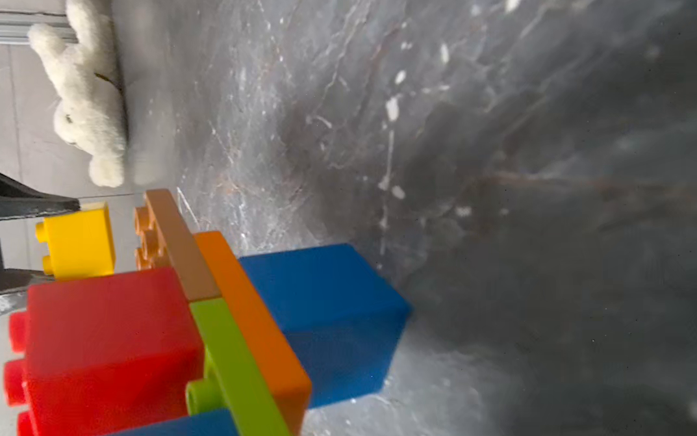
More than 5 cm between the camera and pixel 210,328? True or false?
true
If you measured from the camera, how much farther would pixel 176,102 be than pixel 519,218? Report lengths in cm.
23.0
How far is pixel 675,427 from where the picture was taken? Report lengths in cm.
7.9
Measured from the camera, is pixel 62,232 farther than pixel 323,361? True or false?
true
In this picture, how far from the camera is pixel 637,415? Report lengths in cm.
8.3
